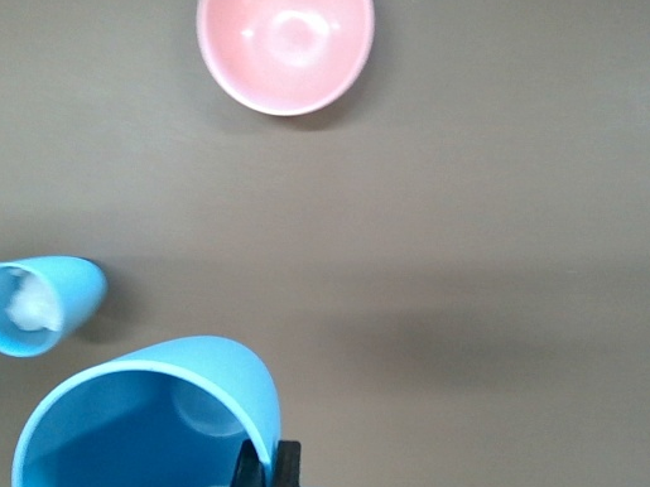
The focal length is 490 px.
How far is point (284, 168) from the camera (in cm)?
45.3
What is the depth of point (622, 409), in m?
0.49
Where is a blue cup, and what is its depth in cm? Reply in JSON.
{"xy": [27, 303], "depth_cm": 43.9}
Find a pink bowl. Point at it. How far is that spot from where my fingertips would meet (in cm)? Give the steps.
Where the fingertips would meet: at (273, 471), depth ≈ 16.4 cm
Pink bowl: at (284, 51), depth ≈ 42.1 cm
Ahead = object depth - fingertip depth = 42.1 - 16.4 = 25.7 cm
Right of the fingertips ≈ -0.8 cm
Down from the fingertips ≈ -27.0 cm
Distance = √(ahead² + right² + down²) = √(25.7² + (-0.8)² + (-27.0)²) = 37.3 cm
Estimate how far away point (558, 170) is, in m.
0.44
